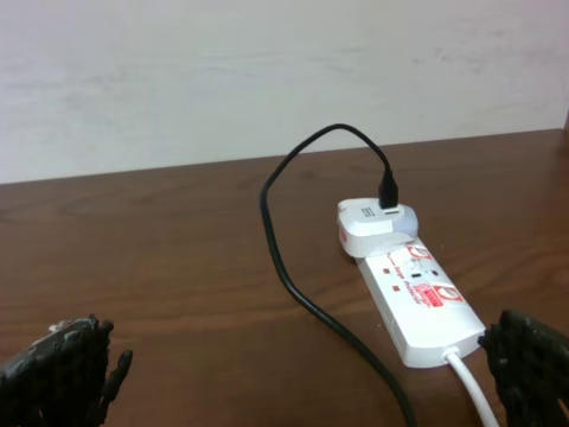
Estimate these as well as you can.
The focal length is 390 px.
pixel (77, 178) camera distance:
609 millimeters
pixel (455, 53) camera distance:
586 millimeters
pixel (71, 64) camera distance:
528 millimeters
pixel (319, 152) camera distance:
631 millimeters
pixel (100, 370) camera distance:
87 millimeters
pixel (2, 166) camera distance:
583 millimeters
